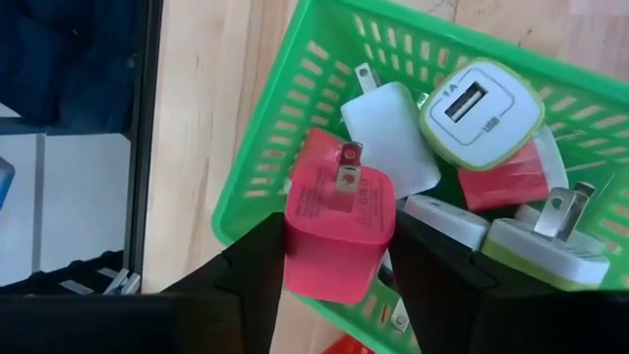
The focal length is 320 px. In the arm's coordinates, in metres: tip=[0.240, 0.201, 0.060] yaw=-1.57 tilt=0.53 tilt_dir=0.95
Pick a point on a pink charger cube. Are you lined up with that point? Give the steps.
Pink charger cube: pixel (338, 221)
Where the gripper would land: (345, 229)
Gap right in the image ≈ 0.003 m
Gap up in the image ≈ 0.006 m
Image right, in the arm's axes = (cos(yaw), sin(yaw)) = (cos(-1.57), sin(-1.57)) = (0.001, -1.000)
Image up, in the arm's axes = (-sin(yaw), cos(yaw)) = (1.000, 0.001)
Move = gap right × image right + gap up × image up = 0.003 × (0.001, -1.000) + 0.006 × (1.000, 0.001) = (0.006, -0.003) m
New position = tip + move = (0.240, 0.201) + (0.006, -0.003) = (0.246, 0.198) m
Length of the move = √(0.006² + (-0.003)²) = 0.007 m
Lined up (within 0.02 m)? 0.007 < 0.02, so yes
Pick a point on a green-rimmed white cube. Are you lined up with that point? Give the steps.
Green-rimmed white cube: pixel (483, 103)
Where the gripper would land: (345, 229)
Gap right in the image ≈ 0.042 m
Gap up in the image ≈ 0.042 m
Image right, in the arm's axes = (cos(yaw), sin(yaw)) = (cos(-1.57), sin(-1.57)) = (0.001, -1.000)
Image up, in the arm's axes = (-sin(yaw), cos(yaw)) = (1.000, 0.001)
Move = gap right × image right + gap up × image up = 0.042 × (0.001, -1.000) + 0.042 × (1.000, 0.001) = (0.042, -0.042) m
New position = tip + move = (0.240, 0.201) + (0.042, -0.042) = (0.282, 0.159) m
Length of the move = √(0.042² + (-0.042)²) = 0.059 m
Lined up (within 0.02 m)? 0.059 ≥ 0.02, so no
